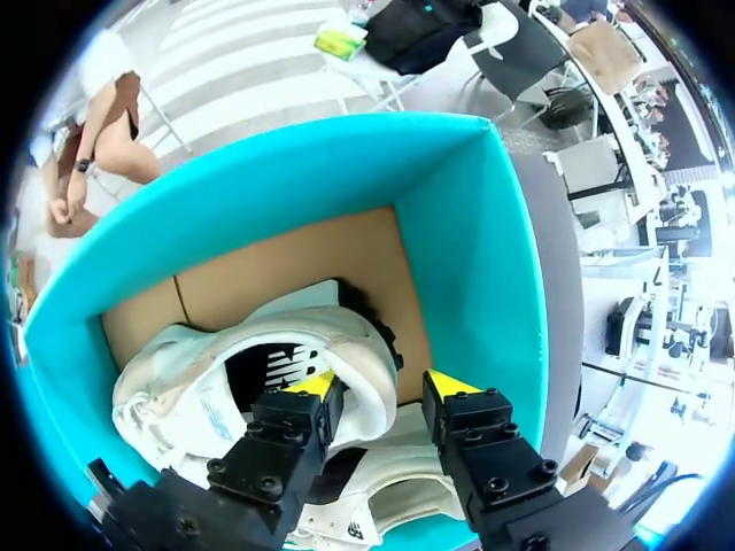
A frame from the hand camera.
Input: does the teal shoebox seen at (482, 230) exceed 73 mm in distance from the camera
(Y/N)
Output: Y
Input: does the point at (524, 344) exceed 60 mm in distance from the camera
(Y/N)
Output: Y
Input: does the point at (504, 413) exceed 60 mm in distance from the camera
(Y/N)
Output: Y
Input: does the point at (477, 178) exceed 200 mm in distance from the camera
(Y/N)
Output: N
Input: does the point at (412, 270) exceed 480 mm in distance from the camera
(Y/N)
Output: N
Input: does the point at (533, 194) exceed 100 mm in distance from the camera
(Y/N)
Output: Y
